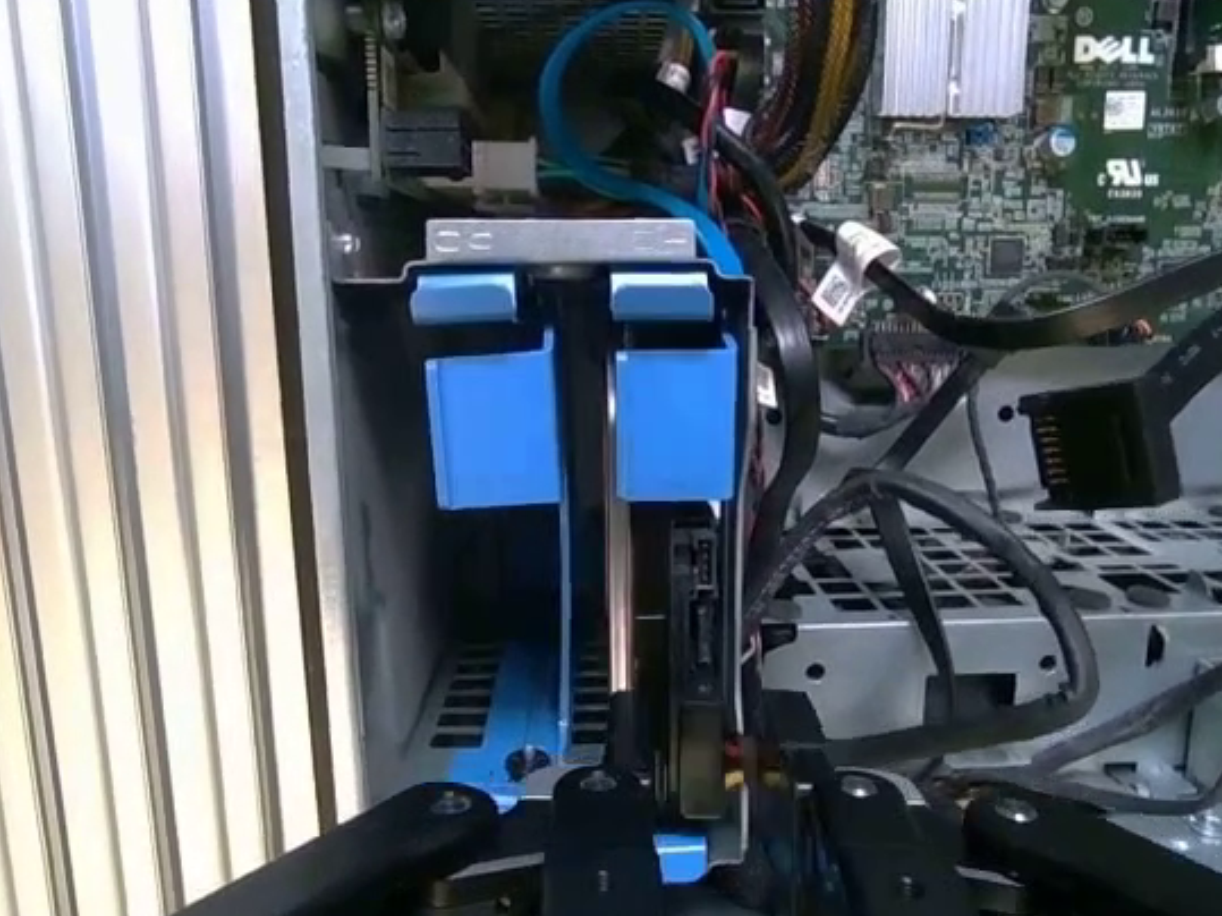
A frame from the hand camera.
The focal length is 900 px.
Centring the motherboard seen at [1161, 107] horizontally in the photo means moving it to the left.
The answer for where the motherboard seen at [1161, 107] is vertically in the image relative to the small black connector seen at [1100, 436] is up.
the depth move for the motherboard seen at [1161, 107] to reach the small black connector, relative to the camera, is closer
